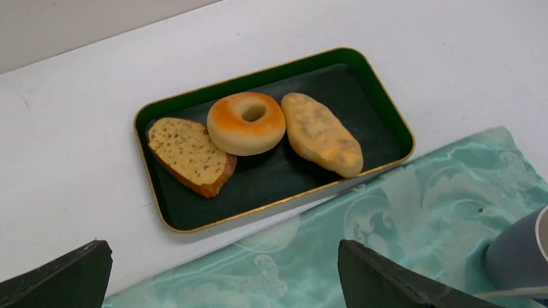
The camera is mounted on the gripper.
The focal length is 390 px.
Q: Scanning this photo from top to bottom, which do you reach first, the grey-blue cup or the orange-brown oval bun?
A: the grey-blue cup B: the orange-brown oval bun
A: B
Q: Rotating the picture 90 degrees counterclockwise, which would sit farther right, the orange-brown oval bun or the grey-blue cup?
A: the grey-blue cup B: the orange-brown oval bun
A: A
Q: Which horizontal direction in the camera image points from the orange-brown oval bun toward the grey-blue cup: right or left?
A: right B: left
A: A
Q: With pixel columns counted from the left edge, is the centre column minus the grey-blue cup's column negative or positive?
A: negative B: positive
A: A
